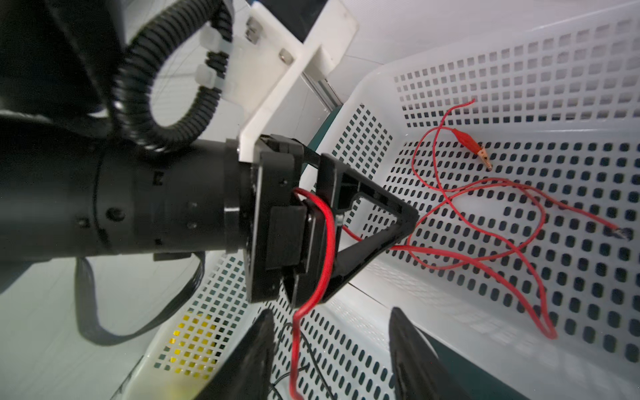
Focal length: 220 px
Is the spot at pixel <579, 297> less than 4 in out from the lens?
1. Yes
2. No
2.
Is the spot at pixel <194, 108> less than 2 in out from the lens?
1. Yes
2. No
2.
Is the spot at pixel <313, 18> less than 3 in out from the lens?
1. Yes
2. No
2.
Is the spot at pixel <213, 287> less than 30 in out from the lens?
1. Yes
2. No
1.
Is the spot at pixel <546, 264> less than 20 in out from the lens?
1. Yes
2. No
1.
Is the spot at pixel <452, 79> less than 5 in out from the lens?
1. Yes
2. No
2.
